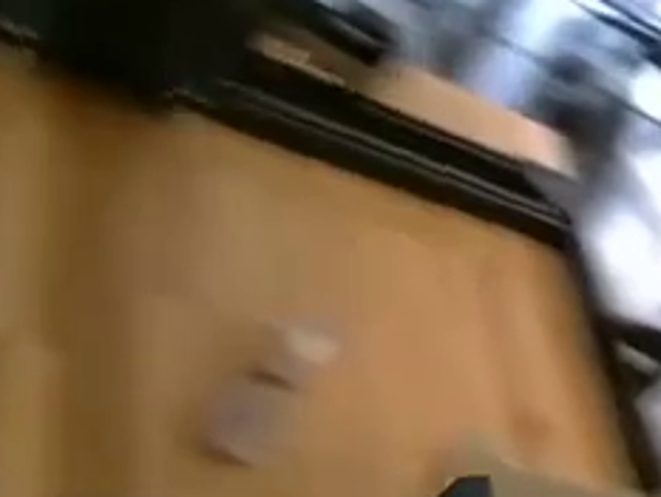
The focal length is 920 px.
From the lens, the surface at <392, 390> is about 54.7 cm away.
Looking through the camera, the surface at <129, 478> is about 43.2 cm away.
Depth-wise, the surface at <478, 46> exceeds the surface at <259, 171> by 229.3 cm.
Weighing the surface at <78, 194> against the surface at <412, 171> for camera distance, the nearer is the surface at <78, 194>.
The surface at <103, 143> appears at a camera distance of 58.7 cm.
